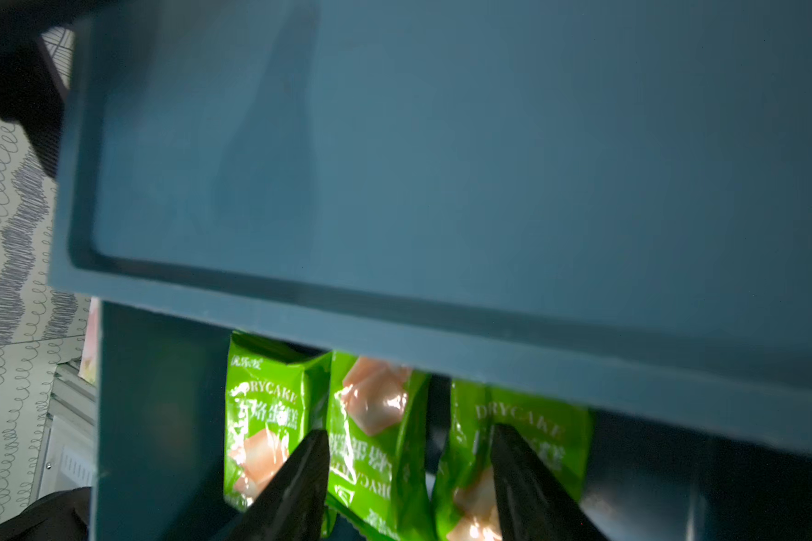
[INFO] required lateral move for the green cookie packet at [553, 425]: Right
